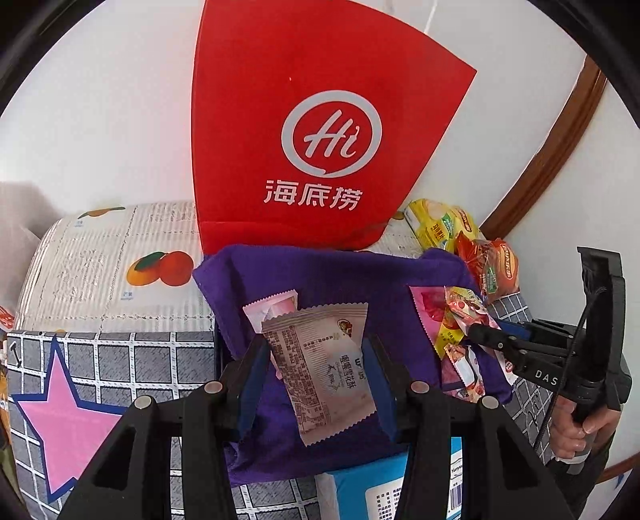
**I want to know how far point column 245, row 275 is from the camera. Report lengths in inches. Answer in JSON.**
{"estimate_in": 9.2}

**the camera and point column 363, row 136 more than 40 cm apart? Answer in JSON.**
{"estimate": false}

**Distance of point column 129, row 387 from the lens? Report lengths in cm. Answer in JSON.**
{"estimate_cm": 15.3}

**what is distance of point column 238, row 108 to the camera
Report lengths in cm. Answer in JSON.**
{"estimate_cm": 13.8}

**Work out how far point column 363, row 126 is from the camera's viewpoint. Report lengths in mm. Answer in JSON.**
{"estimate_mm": 169}

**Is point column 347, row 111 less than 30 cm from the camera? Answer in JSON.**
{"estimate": true}

